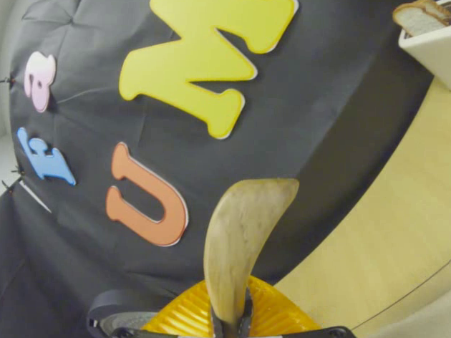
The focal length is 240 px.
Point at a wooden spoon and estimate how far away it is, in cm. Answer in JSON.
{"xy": [242, 233], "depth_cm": 9.2}
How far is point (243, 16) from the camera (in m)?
0.323
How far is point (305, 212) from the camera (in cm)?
56.0
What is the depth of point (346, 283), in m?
0.411
